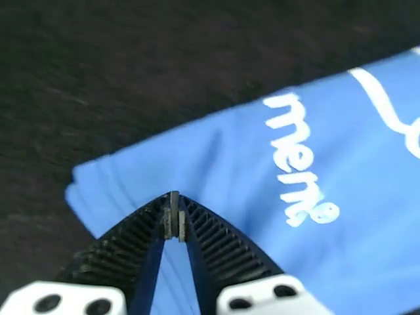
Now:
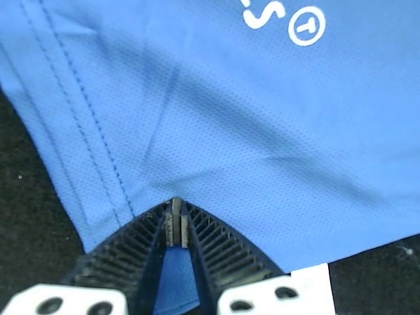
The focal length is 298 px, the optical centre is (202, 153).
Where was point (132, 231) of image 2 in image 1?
on the gripper
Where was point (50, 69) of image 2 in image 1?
hidden
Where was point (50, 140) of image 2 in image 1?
hidden
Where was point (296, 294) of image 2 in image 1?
on the gripper
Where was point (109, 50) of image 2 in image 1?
hidden
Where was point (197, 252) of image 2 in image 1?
on the gripper
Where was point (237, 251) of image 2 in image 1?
on the gripper
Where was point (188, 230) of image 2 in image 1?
on the gripper
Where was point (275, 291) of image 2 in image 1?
on the gripper
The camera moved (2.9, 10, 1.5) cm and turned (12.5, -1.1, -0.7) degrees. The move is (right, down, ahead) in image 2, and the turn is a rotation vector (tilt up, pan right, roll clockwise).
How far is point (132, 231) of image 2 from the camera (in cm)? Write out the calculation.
Same point in image 1: it moves with the camera, so can't triangulate
Estimated depth ≈ 10.2 cm
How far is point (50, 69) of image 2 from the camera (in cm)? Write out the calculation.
Same point in image 1: hidden, so can't triangulate
Estimated depth ≈ 12.3 cm
